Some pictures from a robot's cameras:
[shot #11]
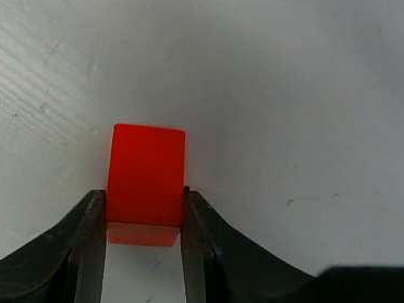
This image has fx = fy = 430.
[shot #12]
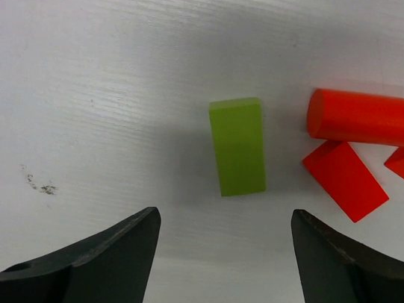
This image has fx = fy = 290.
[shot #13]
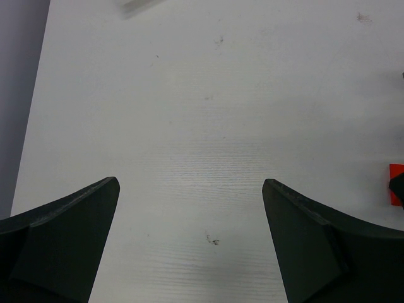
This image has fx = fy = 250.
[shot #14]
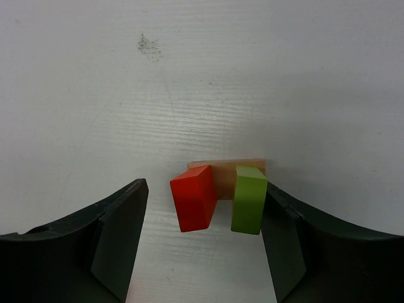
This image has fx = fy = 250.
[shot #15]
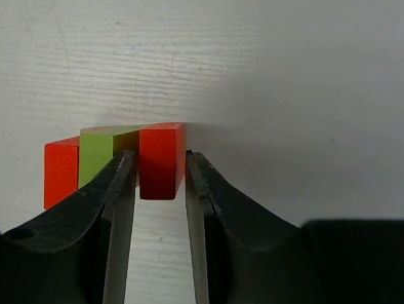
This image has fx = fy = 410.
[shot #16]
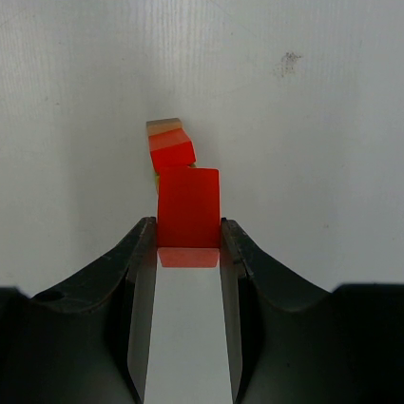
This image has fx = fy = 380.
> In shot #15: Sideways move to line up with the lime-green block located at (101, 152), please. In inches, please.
left 0.8 in
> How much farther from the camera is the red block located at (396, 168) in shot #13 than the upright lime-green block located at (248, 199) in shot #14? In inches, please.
7.1 in
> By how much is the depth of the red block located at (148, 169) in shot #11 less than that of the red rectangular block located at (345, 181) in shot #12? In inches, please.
0.9 in
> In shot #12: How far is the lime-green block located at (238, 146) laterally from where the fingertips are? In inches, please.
right 0.3 in
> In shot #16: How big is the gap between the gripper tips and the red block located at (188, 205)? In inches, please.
about 0.3 in
